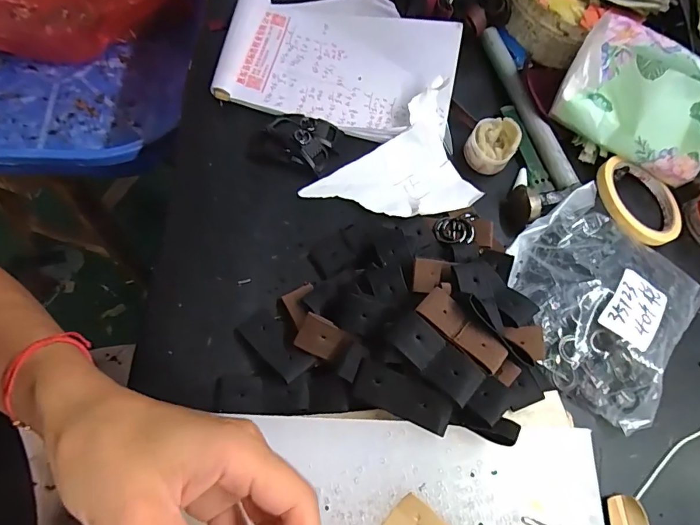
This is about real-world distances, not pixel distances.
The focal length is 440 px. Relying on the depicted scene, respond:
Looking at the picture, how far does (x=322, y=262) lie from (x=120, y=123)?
0.52 meters

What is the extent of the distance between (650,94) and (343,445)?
37.8 cm

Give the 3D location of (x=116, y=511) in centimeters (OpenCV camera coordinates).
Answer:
(-8.6, 9.3, 17.3)

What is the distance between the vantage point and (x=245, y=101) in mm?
408

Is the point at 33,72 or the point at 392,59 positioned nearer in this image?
the point at 392,59

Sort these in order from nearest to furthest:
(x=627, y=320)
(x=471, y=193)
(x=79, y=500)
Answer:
(x=79, y=500) < (x=627, y=320) < (x=471, y=193)

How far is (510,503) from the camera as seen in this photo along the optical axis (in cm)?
26.0

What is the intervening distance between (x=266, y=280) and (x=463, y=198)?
0.19m

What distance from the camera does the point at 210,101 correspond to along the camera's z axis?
0.41m

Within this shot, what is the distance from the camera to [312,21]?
1.461 feet

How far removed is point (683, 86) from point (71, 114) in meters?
0.80

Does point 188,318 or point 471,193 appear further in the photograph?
point 471,193

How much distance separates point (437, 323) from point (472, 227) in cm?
11.7

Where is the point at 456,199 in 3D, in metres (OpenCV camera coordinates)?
(0.097, -0.057, 0.387)

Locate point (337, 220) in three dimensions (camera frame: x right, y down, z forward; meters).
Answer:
(-0.009, -0.036, 0.373)

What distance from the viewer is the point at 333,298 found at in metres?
0.33

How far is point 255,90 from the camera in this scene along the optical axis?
413 millimetres

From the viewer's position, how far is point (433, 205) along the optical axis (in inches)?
15.03

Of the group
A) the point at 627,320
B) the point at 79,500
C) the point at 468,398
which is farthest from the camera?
the point at 627,320

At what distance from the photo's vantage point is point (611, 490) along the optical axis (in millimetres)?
310

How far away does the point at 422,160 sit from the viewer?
0.40 m

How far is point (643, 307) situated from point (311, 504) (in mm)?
286

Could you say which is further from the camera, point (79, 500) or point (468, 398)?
point (468, 398)
